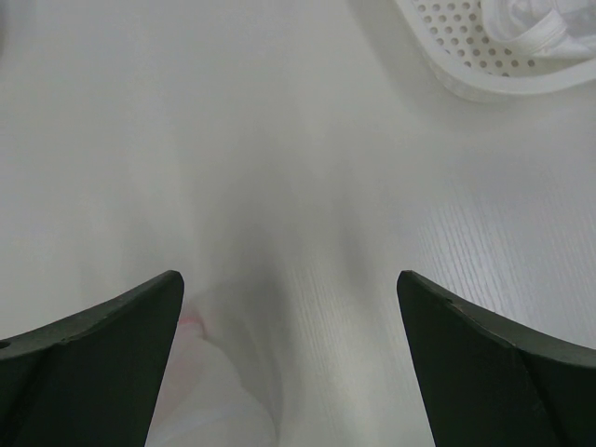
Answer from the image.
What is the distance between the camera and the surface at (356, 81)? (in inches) 13.2 in or so.
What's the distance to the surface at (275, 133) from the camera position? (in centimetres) About 35.1 cm from the camera.
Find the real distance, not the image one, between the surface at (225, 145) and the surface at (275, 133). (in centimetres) They're about 5.2 cm apart.
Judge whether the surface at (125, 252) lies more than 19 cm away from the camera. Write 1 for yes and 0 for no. 1
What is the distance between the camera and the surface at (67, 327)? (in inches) Around 3.4 in.
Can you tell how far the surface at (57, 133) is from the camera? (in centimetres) Its depth is about 41.5 cm.
